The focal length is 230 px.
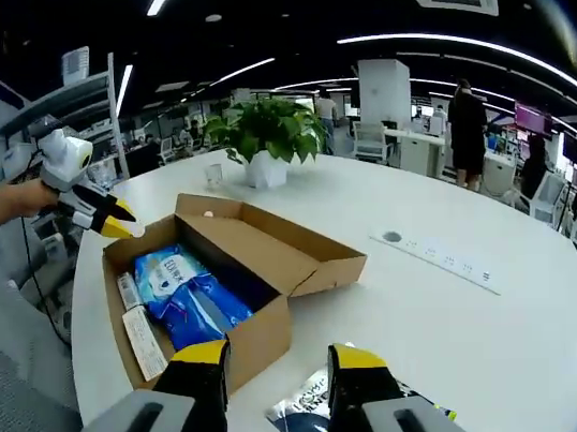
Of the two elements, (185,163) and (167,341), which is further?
(185,163)

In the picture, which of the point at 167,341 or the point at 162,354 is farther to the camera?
the point at 167,341

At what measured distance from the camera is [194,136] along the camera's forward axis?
555.6 cm

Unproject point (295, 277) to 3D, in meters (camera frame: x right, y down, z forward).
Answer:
(0.008, 0.069, 0.250)

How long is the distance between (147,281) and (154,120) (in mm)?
6675

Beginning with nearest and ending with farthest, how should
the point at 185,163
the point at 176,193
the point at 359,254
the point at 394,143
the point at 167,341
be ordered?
the point at 167,341 < the point at 359,254 < the point at 176,193 < the point at 185,163 < the point at 394,143

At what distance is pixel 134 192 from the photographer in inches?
37.36

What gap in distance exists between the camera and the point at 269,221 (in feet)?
1.403

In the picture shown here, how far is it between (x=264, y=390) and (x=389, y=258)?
11.61 inches

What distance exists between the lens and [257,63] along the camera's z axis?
4.657 metres

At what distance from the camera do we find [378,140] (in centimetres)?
296.4

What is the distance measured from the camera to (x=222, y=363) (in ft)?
0.257

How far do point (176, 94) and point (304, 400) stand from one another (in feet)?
23.052

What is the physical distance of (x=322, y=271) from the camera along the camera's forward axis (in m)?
0.203

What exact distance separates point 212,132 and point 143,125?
6.320 m

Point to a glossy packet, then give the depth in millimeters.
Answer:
(308,426), 139 millimeters

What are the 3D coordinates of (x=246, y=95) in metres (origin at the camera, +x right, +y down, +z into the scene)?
(-1.196, -3.591, 5.967)

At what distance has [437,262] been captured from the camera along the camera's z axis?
1.126 feet
